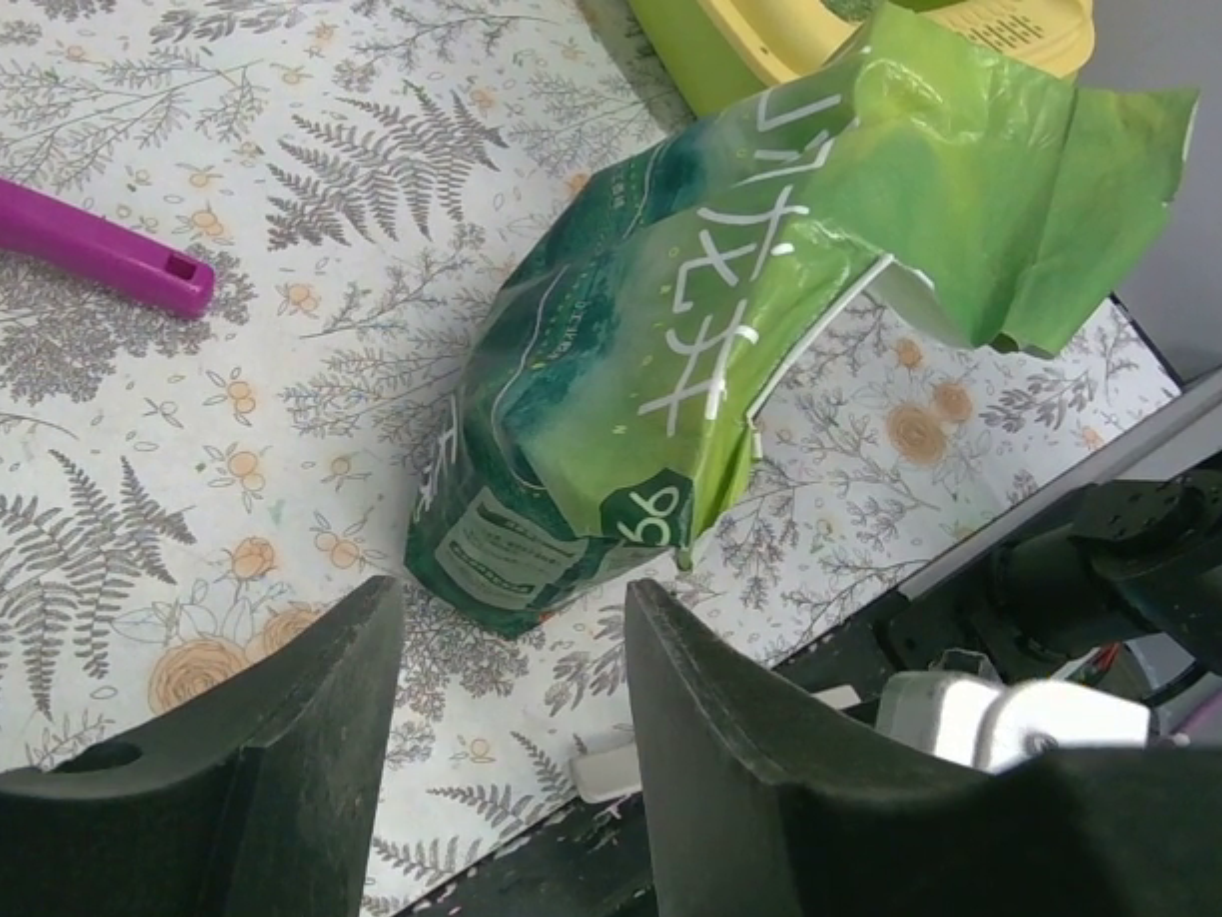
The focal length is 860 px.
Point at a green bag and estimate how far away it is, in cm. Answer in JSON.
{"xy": [931, 178], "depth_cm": 26.8}
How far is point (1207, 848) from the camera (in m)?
0.031
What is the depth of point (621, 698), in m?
0.390
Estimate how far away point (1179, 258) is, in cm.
62.2
